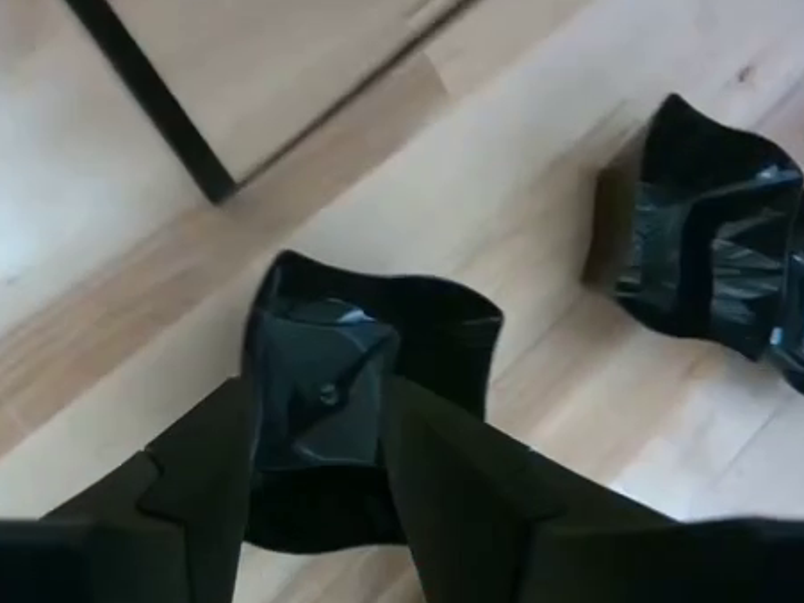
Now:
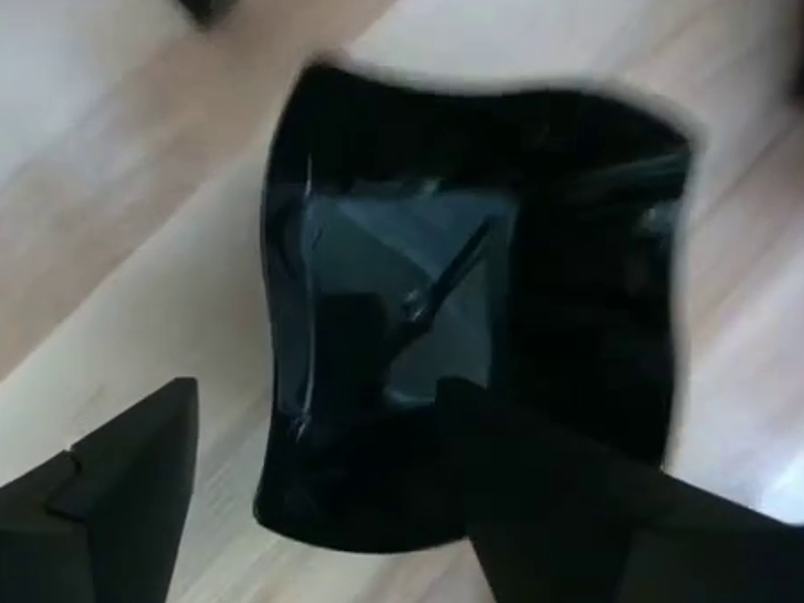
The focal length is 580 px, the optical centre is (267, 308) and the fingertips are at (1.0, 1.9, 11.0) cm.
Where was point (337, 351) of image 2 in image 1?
[278, 424]
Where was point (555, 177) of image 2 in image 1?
[423, 324]
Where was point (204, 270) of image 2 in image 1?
[193, 357]
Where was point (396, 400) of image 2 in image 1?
[312, 457]
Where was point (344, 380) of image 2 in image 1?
[281, 443]
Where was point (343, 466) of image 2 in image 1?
[277, 496]
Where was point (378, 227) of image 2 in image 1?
[311, 342]
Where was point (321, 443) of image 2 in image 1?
[260, 483]
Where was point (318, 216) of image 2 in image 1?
[274, 331]
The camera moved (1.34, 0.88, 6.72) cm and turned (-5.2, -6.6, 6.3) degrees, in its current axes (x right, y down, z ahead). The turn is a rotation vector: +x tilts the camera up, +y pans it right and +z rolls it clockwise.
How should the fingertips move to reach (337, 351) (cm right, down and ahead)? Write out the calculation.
In image 1: (278, 424)
Lens distortion: small
Corrected for the turn = (278, 424) rotated by (5.2, 6.6, -6.3) degrees = (354, 365)
Disparity in x = 354 - 337 = 17 px
Pixels from centre = 354 - 267 = 87 px
Depth = (focal length * move right - pixels from centre * move ahead) / disparity = (580 * 1.34 - 87 * 6.72) / 17 = (777.2 - 584.64) / 17 = 192.56 / 17 = 11.3 cm
Right of the camera = (x - centre x) * depth / focal length = (337 - 267) * 11.3 / 580 = 1.4 cm
Down from the camera = (y - centre y) * depth / focal length = (351 - 308) * 11.3 / 580 = 0.8 cm
Offset = (right, down, depth) - fingertips = (1.4, 0.8, 11.3) - (1.0, 1.9, 11.0) = (0.4, -1.1, 0.3) cm
Between the fingers? maybe
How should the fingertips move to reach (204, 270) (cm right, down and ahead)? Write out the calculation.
In image 1: (193, 357)
Lens distortion: small
Corrected for the turn = (193, 357) rotated by (5.2, 6.6, -6.3) degrees = (263, 308)
Disparity in x = 263 - 204 = 59 px
Pixels from centre = 263 - 267 = -4 px
Depth = (focal length * move right - pixels from centre * move ahead) / disparity = (580 * 1.34 - (-4) * 6.72) / 59 = (777.2 - (-26.88)) / 59 = 804.08 / 59 = 13.6 cm
Right of the camera = (x - centre x) * depth / focal length = (204 - 267) * 13.6 / 580 = -1.5 cm
Down from the camera = (y - centre y) * depth / focal length = (270 - 308) * 13.6 / 580 = -0.9 cm
Offset = (right, down, depth) - fingertips = (-1.5, -0.9, 13.6) - (1.0, 1.9, 11.0) = (-2.5, -2.8, 2.6) cm
Between the fingers? no
